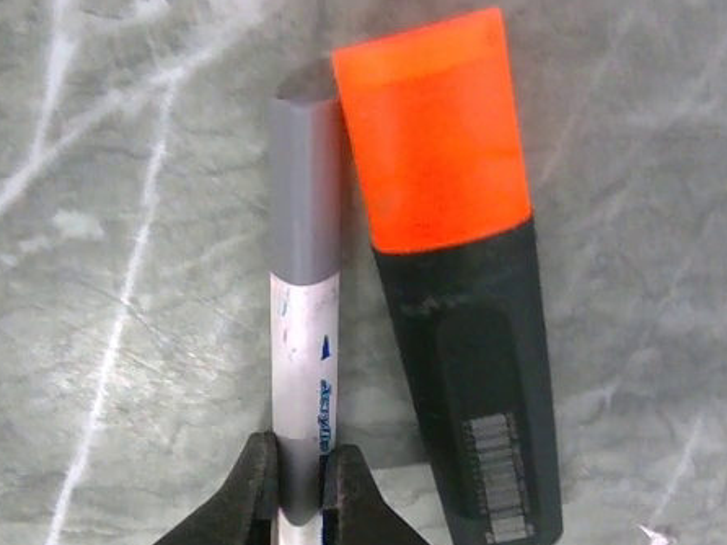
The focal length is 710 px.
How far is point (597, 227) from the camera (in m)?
0.130
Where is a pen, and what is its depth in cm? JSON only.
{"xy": [307, 121], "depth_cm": 11.3}
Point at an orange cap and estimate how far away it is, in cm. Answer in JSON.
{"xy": [422, 79], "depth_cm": 10.5}
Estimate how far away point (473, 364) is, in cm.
12.6
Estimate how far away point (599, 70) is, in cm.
11.8
